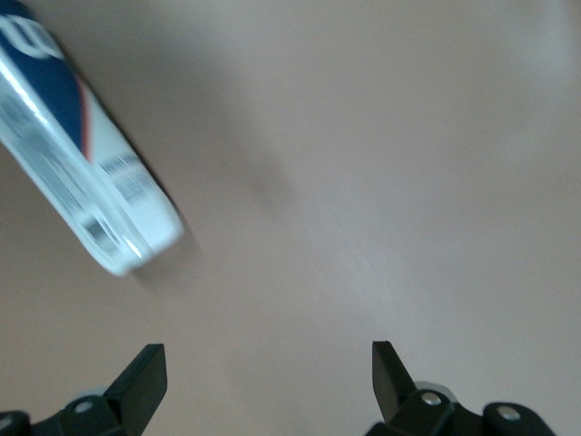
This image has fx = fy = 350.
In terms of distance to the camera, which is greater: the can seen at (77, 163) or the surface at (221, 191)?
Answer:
the surface at (221, 191)
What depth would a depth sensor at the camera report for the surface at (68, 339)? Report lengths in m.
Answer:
approx. 0.347 m
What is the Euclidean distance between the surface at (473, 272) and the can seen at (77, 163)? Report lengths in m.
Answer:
approx. 0.367 m
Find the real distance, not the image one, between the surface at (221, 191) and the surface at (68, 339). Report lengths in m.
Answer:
approx. 0.216 m
